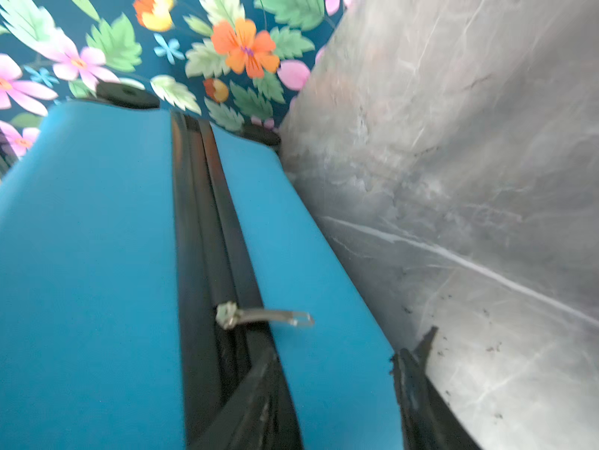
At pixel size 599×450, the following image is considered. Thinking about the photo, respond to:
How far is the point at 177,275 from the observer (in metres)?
0.12

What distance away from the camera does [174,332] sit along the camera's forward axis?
0.10m

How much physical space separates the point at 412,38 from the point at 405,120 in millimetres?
59

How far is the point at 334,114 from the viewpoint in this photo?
259 mm

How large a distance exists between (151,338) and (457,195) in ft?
0.52

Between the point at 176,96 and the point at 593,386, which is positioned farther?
the point at 176,96

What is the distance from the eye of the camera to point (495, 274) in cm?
11.3

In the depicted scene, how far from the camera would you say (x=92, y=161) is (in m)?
0.15

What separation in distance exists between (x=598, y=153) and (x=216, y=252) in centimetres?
16.9

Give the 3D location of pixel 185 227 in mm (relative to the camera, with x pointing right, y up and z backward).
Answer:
(-57, -1, -138)

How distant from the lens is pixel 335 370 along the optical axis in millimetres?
116

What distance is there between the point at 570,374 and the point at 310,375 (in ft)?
0.34

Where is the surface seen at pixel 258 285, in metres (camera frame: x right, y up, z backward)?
(-0.020, -0.029, -0.134)

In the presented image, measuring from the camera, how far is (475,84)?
0.421 feet

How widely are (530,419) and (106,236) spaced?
0.20 m

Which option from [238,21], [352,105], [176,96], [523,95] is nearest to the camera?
[523,95]

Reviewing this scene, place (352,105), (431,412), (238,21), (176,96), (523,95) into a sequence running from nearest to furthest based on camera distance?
1. (431,412)
2. (523,95)
3. (352,105)
4. (238,21)
5. (176,96)

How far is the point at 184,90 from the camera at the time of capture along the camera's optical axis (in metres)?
0.38

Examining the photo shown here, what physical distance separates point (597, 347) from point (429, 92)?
0.490 feet

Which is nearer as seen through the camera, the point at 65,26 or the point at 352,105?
the point at 352,105

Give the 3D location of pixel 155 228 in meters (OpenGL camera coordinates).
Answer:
(-0.070, -0.001, -0.136)

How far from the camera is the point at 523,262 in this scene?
4.04 inches

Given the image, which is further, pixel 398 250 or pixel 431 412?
pixel 398 250
